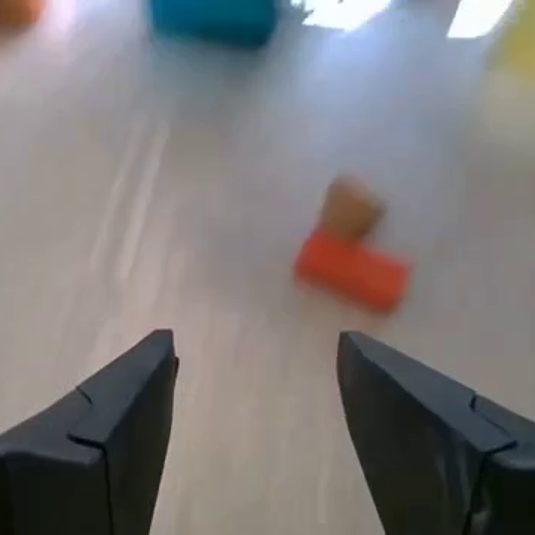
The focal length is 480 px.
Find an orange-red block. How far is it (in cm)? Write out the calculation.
Position in the image: (338, 262)
Opposite edges: (302, 247), (403, 290)
Size in pixels = √((403 − 302)² + (290 − 247)²) = 110 px
Physical size ≈ 6.1 cm
Depth = focal length × physical size / size in pixels = 480 × 6.1 / 110 = 26.6 cm
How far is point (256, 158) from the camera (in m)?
0.34
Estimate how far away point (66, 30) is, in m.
0.43
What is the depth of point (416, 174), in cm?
33.7
